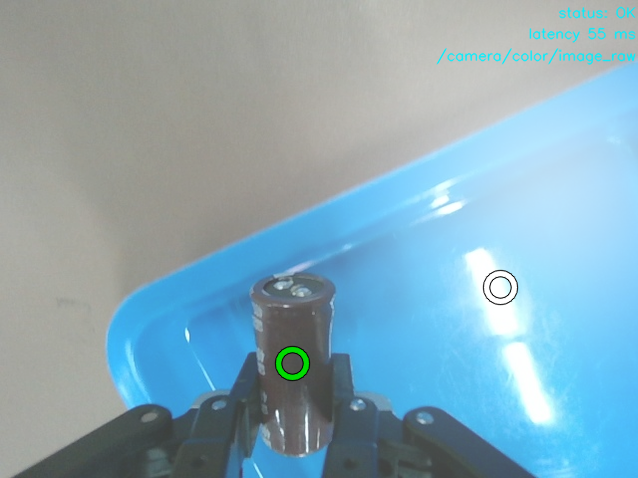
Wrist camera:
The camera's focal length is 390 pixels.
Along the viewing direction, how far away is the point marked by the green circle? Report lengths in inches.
Around 4.9in

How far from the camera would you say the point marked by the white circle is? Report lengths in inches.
Around 6.5in

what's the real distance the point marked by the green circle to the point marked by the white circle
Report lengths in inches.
Around 3.8in

